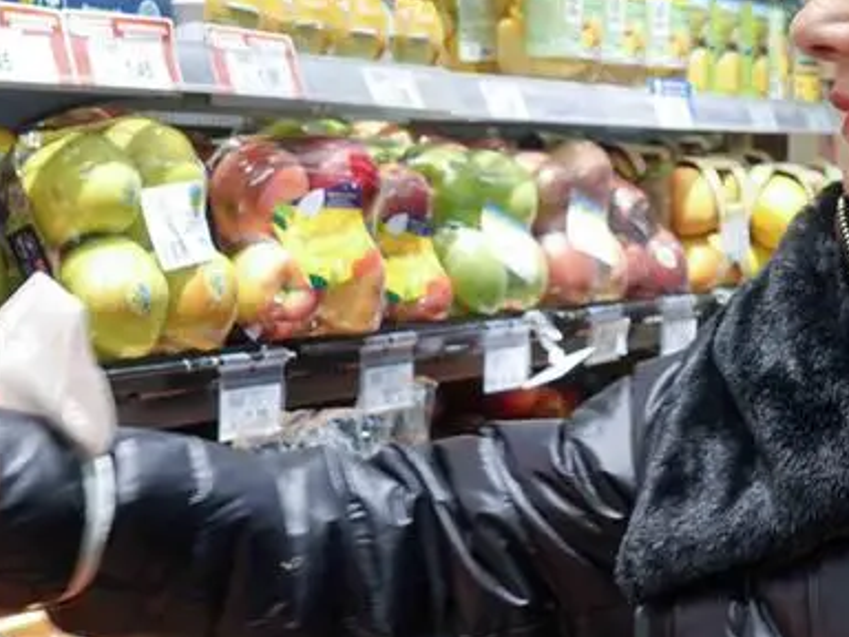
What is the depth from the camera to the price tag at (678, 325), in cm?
275.1
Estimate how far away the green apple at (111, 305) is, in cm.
173.7
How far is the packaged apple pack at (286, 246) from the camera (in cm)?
198.9
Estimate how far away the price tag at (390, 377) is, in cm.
207.0
